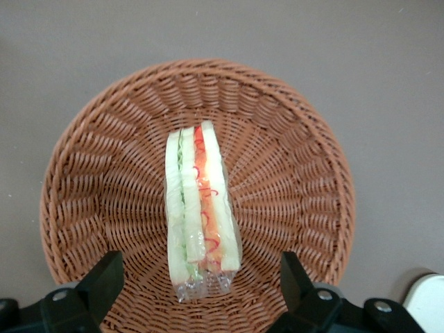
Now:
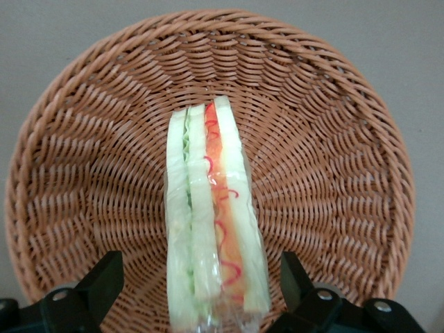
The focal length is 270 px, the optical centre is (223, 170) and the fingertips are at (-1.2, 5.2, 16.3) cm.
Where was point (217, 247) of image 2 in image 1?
[203, 228]
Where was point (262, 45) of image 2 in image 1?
[236, 83]
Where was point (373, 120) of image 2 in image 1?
[319, 138]
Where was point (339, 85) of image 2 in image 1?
[293, 112]
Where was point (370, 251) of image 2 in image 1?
[325, 239]
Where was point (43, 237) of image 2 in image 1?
[68, 232]
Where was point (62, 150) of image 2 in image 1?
[83, 164]
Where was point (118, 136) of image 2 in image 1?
[126, 152]
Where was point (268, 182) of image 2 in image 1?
[245, 186]
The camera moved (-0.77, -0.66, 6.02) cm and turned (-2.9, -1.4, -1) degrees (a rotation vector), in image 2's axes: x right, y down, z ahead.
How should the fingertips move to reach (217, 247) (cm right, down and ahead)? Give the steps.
Match in image 1: (203, 228)
Lens distortion: small
Corrected for the turn = (203, 228) rotated by (2.9, 1.4, 1) degrees = (209, 213)
Parallax in y = 213 - 247 = -34 px
Pixels from centre = 213 - 170 = 43 px
Depth = (focal length * move down - pixels from centre * move ahead) / parallax = (270 * (-0.66) - 43 * 6.02) / (-34) = (-178.2 - 258.86) / (-34) = -437.06 / (-34) = 12.9 cm
Right of the camera = (x - centre x) * depth / focal length = (217 - 223) * 12.9 / 270 = -0.3 cm
Down from the camera = (y - centre y) * depth / focal length = (247 - 170) * 12.9 / 270 = 3.7 cm
From the fingertips = (right, down, depth) - fingertips = (-0.3, 3.7, 12.9) - (-1.2, 5.2, 16.3) = (0.9, -1.5, -3.4) cm
Would closing now pinch that exact spot? no
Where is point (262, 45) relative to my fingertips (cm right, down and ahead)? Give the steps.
Match in image 1: (236, 83)
Lens distortion: small
Corrected for the turn = (236, 83) rotated by (2.9, 1.4, 1) degrees = (245, 68)
Parallax in y = 68 - 45 = 23 px
Pixels from centre = 68 - 170 = -102 px
Depth = (focal length * move down - pixels from centre * move ahead) / parallax = (270 * (-0.66) - (-102) * 6.02) / 23 = (-178.2 - (-614.04)) / 23 = 435.84 / 23 = 18.9 cm
Right of the camera = (x - centre x) * depth / focal length = (262 - 223) * 18.9 / 270 = 2.7 cm
Down from the camera = (y - centre y) * depth / focal length = (45 - 170) * 18.9 / 270 = -8.8 cm
From the fingertips = (right, down, depth) - fingertips = (2.7, -8.8, 18.9) - (-1.2, 5.2, 16.3) = (3.9, -14.0, 2.6) cm
Would closing now pinch that exact spot? no
